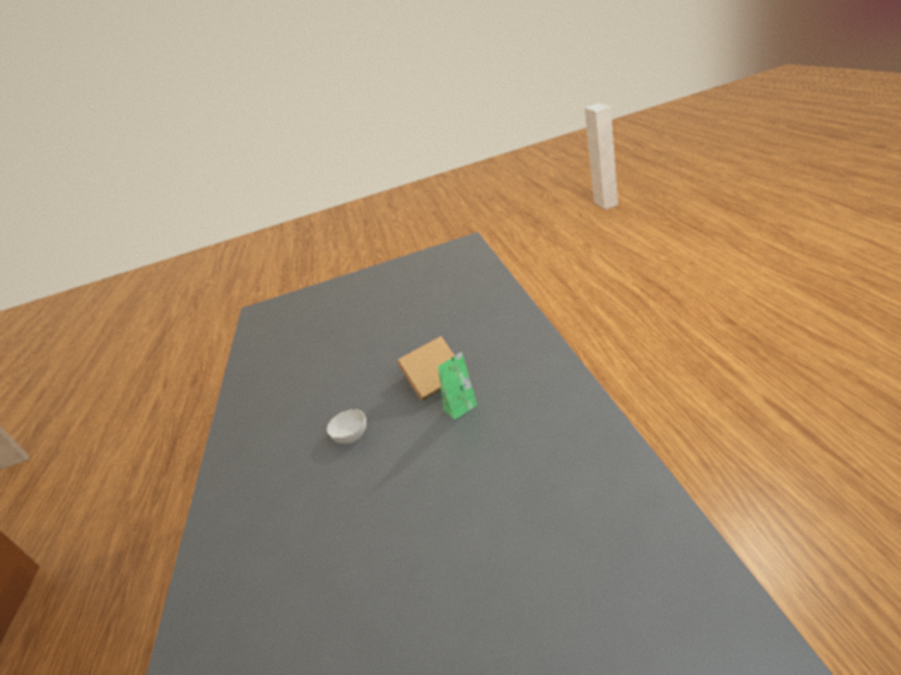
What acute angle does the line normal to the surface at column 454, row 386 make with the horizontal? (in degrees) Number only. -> 0
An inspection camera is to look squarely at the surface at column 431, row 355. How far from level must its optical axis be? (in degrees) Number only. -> 53
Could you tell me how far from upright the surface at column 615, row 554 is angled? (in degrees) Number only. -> 90
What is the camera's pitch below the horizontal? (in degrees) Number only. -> 32
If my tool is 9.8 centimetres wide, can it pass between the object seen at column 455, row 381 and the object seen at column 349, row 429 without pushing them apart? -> yes
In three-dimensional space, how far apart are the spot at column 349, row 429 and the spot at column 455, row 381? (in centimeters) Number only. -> 25.2
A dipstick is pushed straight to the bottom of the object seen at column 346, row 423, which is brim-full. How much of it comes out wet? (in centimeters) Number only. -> 2.4
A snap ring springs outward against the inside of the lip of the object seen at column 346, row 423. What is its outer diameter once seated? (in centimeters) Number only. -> 7.7
